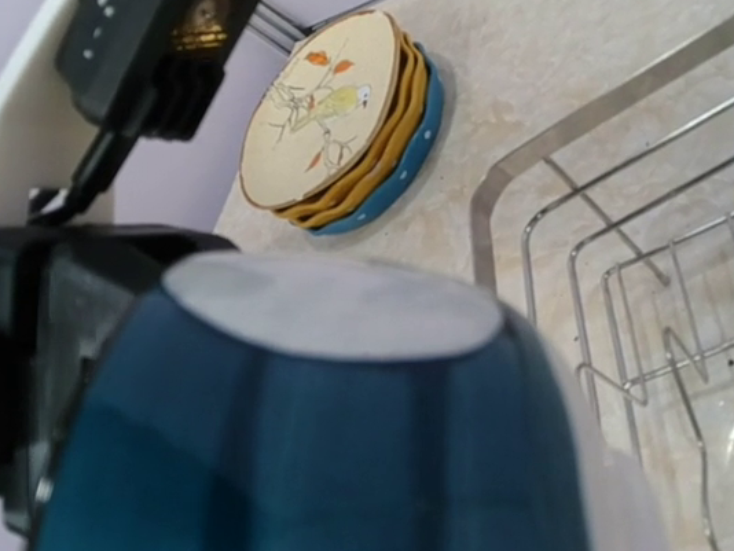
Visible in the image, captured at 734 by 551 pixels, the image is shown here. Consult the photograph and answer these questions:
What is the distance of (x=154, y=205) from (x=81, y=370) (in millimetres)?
755

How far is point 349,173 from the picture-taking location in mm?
536

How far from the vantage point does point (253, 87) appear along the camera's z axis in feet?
3.07

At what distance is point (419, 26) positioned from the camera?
0.67 m

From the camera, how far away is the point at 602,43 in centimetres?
45.3

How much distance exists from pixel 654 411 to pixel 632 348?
0.123 feet

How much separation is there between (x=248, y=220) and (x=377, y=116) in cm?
29.3

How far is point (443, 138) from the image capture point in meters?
0.55

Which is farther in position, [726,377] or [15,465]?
[726,377]

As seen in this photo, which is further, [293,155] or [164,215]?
[164,215]

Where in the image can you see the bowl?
(326, 447)

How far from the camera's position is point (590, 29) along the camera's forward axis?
0.47 m

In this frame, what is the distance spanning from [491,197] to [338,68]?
35.7 cm

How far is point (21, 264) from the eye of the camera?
13.2cm

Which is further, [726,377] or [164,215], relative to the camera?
[164,215]

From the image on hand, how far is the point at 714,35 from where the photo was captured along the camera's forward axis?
0.788 feet

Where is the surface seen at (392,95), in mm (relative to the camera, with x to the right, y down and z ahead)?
(19, -137, 525)

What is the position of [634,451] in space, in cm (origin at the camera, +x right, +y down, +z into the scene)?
(12.7, 8.4, 31.7)
